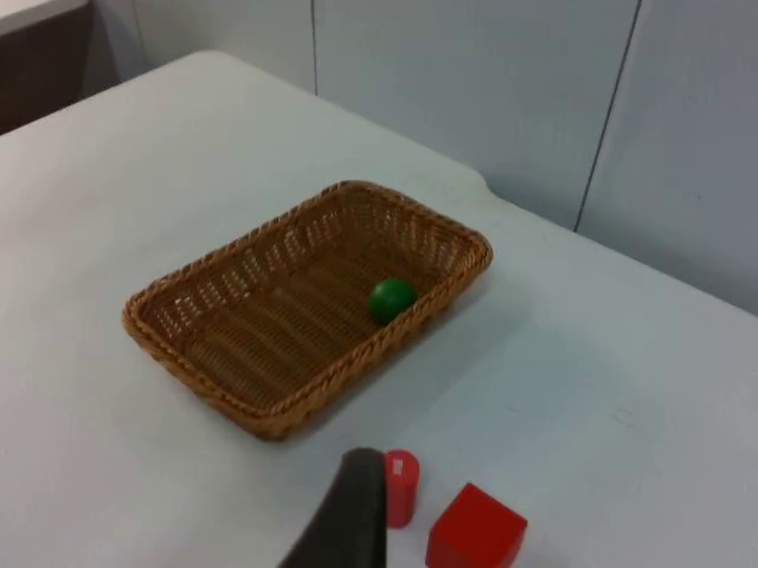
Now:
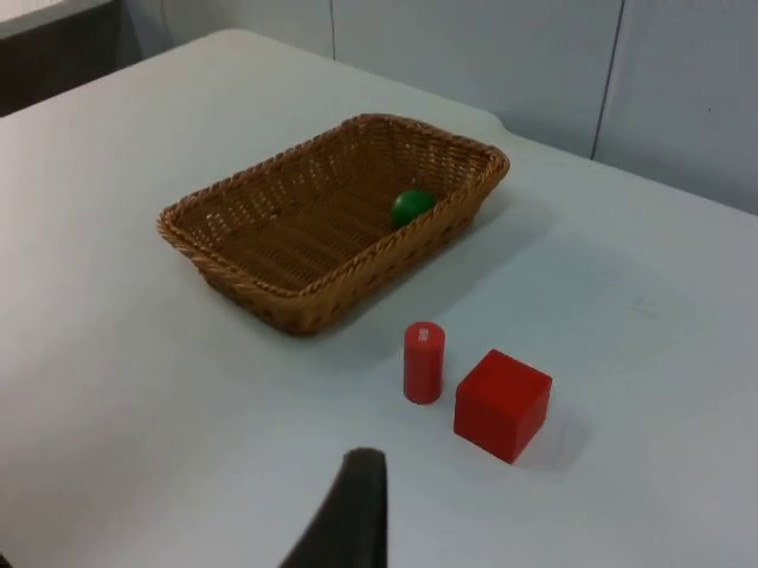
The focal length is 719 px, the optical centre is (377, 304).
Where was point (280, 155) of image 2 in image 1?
[255, 231]
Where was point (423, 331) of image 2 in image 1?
[397, 463]
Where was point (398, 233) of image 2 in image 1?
[376, 338]
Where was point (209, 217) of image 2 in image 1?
[178, 301]
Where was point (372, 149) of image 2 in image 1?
[352, 217]
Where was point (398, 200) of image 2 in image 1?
[378, 288]
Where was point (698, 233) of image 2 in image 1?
[680, 327]
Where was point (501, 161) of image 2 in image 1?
[484, 250]
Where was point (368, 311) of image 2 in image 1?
[342, 412]
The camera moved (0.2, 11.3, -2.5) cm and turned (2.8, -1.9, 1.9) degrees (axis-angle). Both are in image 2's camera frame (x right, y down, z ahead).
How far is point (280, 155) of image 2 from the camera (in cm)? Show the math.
Match in image 1: (255, 231)
Lens distortion: small
Corrected for the turn = (255, 231) rotated by (-2.8, 1.9, -1.9) degrees = (278, 270)
Shift in y = 270 - 155 = 115 px
Pixels from centre = 270 - 304 = -34 px
Depth = (focal length × move down - pixels from centre × move ahead) / shift = (719 × 11.3 - (-34) × (-2.5)) / 115 = (8124.7 - 85) / 115 = 8039.7 / 115 = 69.9 cm
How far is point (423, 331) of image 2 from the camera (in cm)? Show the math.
Match in image 1: (397, 463)
Lens distortion: small
Corrected for the turn = (397, 463) rotated by (-2.8, 1.9, -1.9) degrees = (427, 499)
Shift in y = 499 - 331 = 168 px
Pixels from centre = 499 - 304 = 195 px
Depth = (focal length × move down - pixels from centre × move ahead) / shift = (719 × 11.3 - 195 × (-2.5)) / 168 = (8124.7 - (-487.5)) / 168 = 8612.2 / 168 = 51.3 cm
